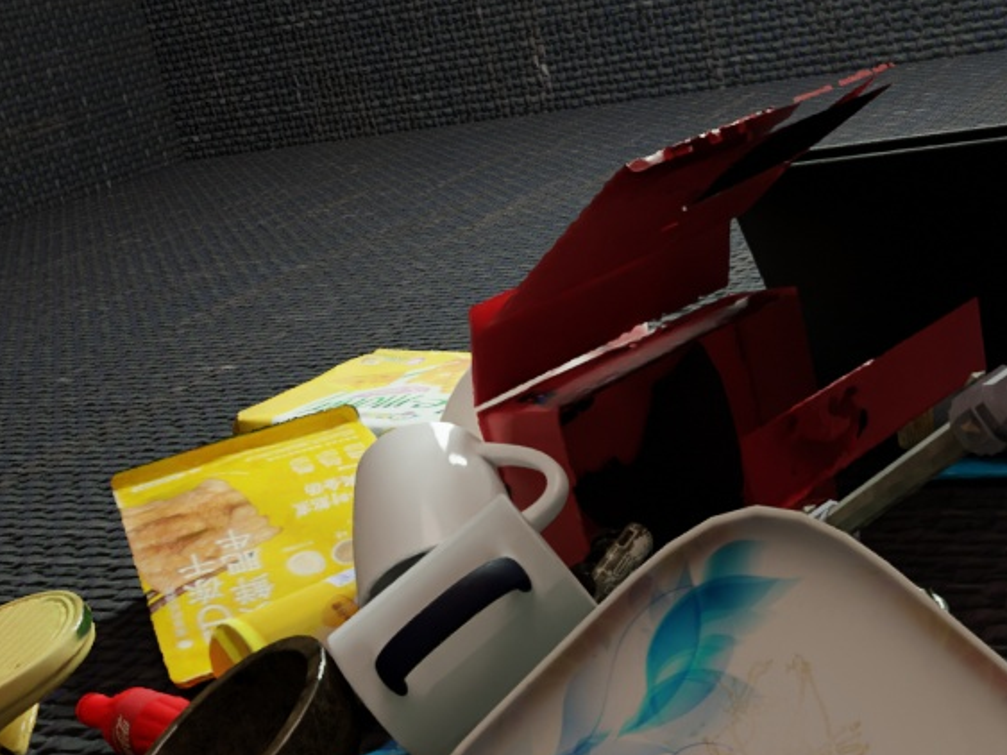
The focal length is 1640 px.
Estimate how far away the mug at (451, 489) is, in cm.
77.1
